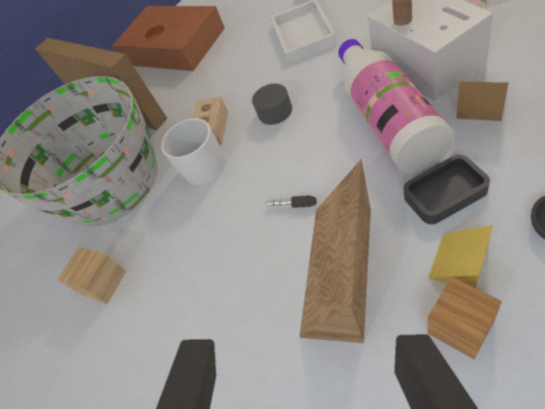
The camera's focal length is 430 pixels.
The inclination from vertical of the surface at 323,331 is 0 deg.
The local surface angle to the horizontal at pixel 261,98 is 0 deg.
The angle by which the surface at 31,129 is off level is 81 deg.
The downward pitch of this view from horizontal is 51 deg.
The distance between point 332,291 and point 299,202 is 14 cm.
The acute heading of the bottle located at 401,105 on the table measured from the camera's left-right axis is 73 deg.
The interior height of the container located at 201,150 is 5 cm.
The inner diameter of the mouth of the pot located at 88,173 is 18 cm.
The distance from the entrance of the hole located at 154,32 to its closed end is 1 cm.
